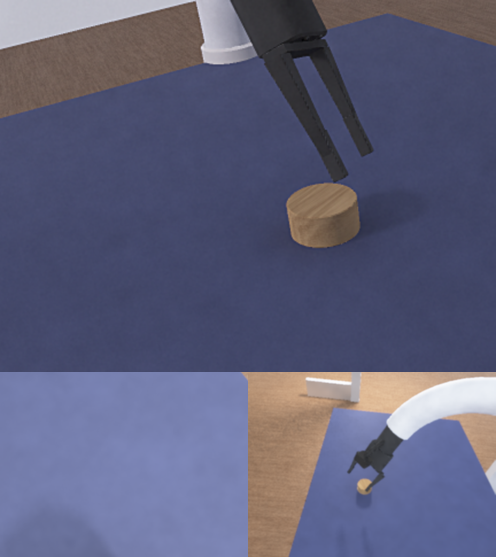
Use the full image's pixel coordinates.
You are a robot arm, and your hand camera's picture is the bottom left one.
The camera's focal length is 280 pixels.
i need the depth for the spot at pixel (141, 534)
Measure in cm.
The range from the camera to the spot at pixel (141, 534) is 17.4 centimetres.
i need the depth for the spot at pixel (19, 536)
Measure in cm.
Along the camera's viewing axis, the spot at pixel (19, 536) is 16.9 centimetres out.
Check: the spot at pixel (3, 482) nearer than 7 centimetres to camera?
no
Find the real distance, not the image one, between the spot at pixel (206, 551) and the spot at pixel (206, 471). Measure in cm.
The spot at pixel (206, 551) and the spot at pixel (206, 471) are 5.4 centimetres apart.
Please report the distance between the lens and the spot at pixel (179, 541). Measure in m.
In camera coordinates, the spot at pixel (179, 541) has a depth of 0.175 metres.
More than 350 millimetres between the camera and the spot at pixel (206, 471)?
no
